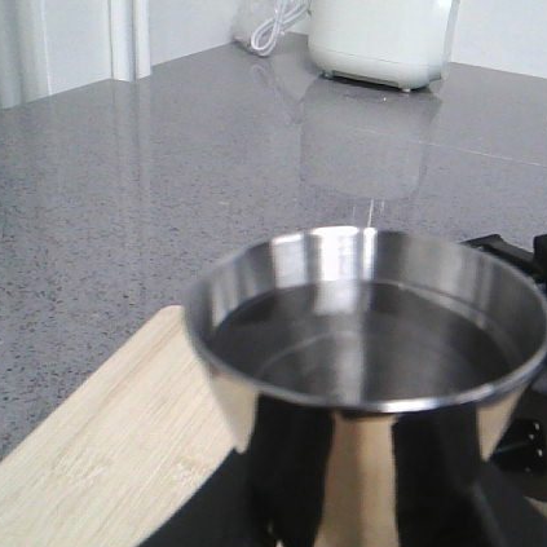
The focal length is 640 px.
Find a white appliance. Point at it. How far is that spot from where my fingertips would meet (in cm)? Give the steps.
Where the fingertips would meet: at (355, 465), depth: about 11.6 cm
White appliance: at (384, 42), depth: about 90.5 cm
Ahead = object depth - fingertip depth = 90.5 - 11.6 = 78.9 cm
Right of the fingertips: about 3.9 cm
Down from the fingertips: about -37.6 cm
Distance = sqrt(ahead^2 + right^2 + down^2) = sqrt(78.9^2 + 3.9^2 + (-37.6)^2) = 87.5 cm
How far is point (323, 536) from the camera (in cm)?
8.3
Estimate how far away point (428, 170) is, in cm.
65.4
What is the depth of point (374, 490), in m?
0.073
